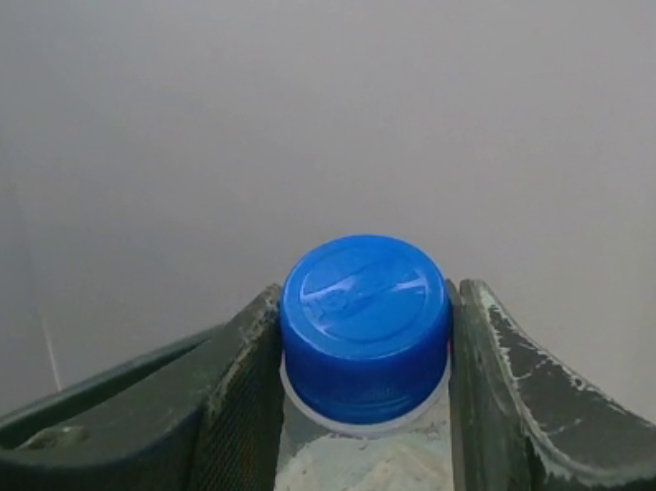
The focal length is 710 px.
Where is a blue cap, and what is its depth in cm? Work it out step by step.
Location: (366, 315)
Endpoints: (365, 236), (365, 424)
Size in the image = 424 − 236 = 188 px
Physical size ≈ 3.2 cm
Depth = focal length × physical size / size in the image = 710 × 3.2 / 188 = 12.1 cm
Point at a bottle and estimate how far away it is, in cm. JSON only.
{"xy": [348, 391], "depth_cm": 11.6}
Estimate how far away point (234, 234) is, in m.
0.701
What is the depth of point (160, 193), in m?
0.688
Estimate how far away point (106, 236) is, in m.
0.711
